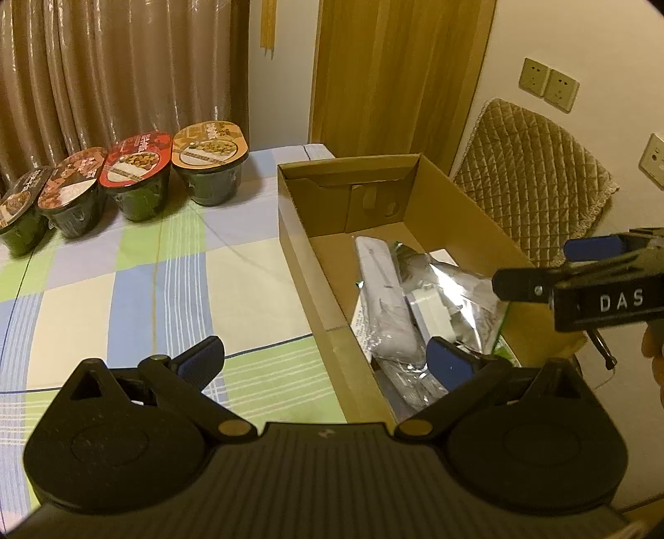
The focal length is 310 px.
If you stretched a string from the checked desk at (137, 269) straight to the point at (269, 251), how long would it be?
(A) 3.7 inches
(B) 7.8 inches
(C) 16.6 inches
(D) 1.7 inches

(B)

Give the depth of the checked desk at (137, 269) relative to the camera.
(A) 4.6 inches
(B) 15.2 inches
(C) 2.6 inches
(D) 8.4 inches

(B)

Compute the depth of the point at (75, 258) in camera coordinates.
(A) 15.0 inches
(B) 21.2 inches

(A)

